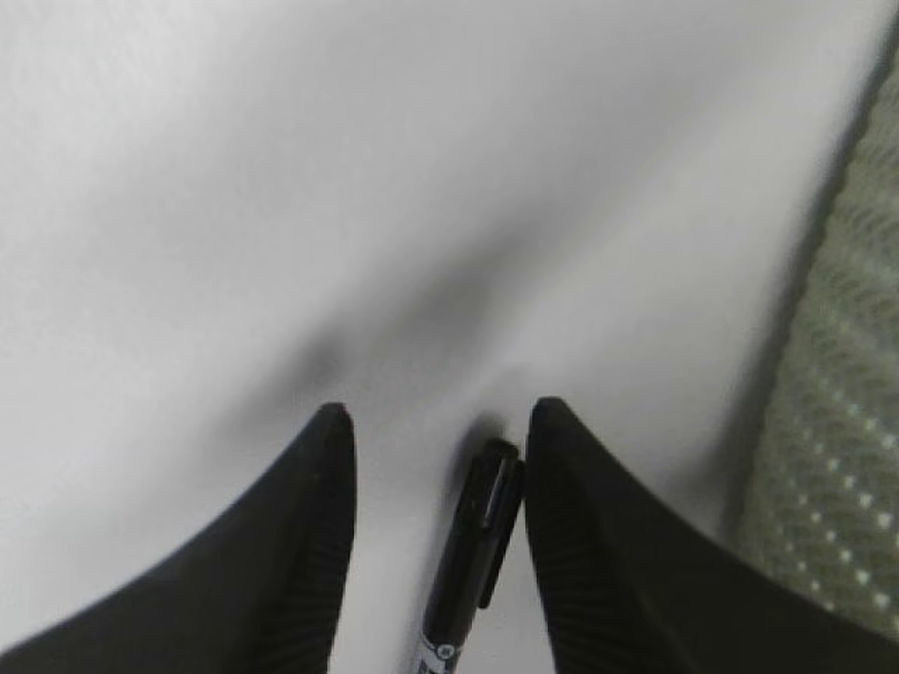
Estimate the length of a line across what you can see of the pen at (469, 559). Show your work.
Physical size: about 1.2 cm
Endpoints: (444, 552), (499, 569)
Size in the image = sqrt((499 - 444)^2 + (569 - 552)^2) = 58 px
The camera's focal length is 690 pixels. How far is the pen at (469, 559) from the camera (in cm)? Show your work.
Distance from the camera = focal length * physical size / size in the image = 690 * 1.2 / 58 = 14.3 cm
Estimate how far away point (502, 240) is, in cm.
12.7
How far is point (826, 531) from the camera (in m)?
0.12
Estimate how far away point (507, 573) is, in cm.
16.1
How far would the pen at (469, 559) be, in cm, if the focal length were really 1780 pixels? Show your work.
Distance from the camera = focal length * physical size / size in the image = 1780 * 1.2 / 58 = 36.8 cm
